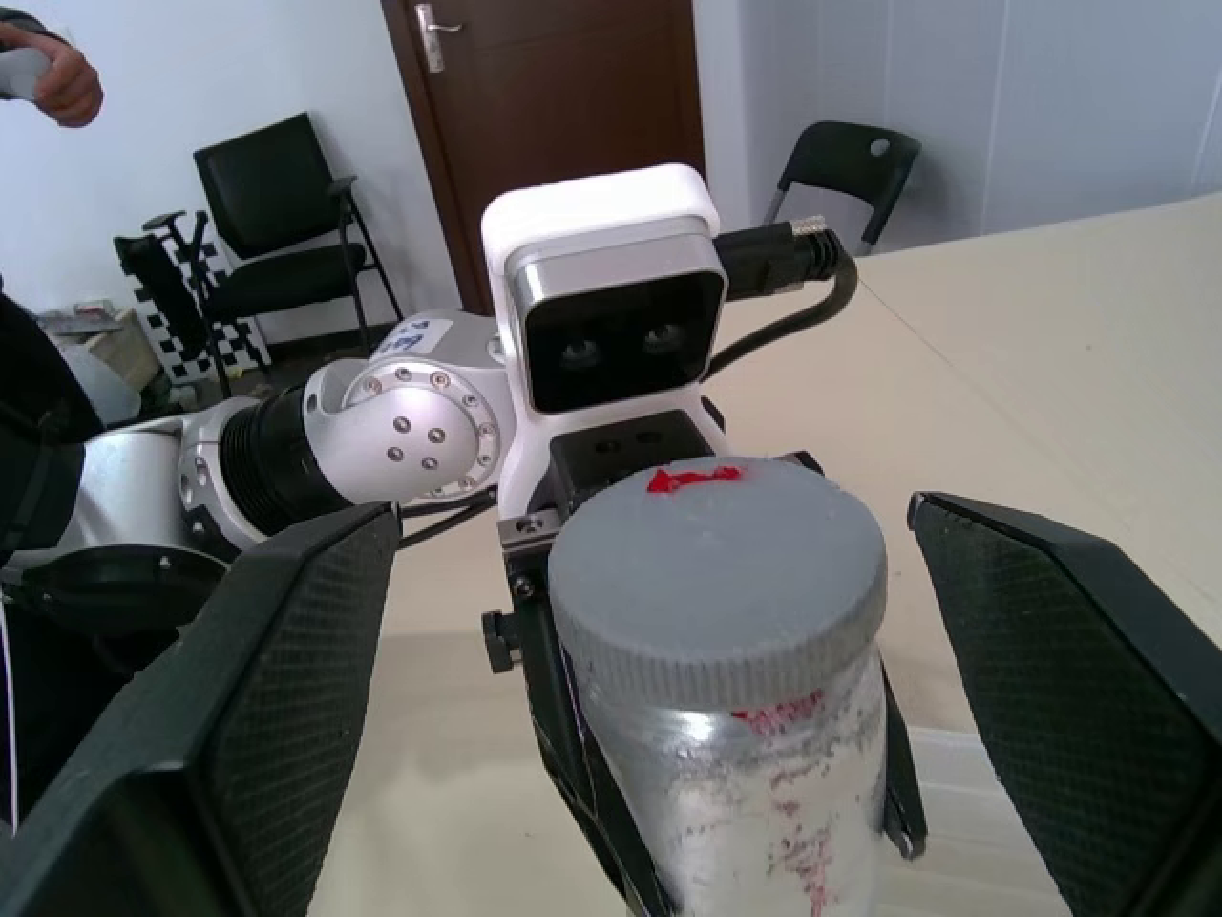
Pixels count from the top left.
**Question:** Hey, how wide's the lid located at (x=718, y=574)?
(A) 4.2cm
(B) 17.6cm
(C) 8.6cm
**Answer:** A

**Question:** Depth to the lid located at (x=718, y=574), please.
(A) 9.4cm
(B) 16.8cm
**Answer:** A

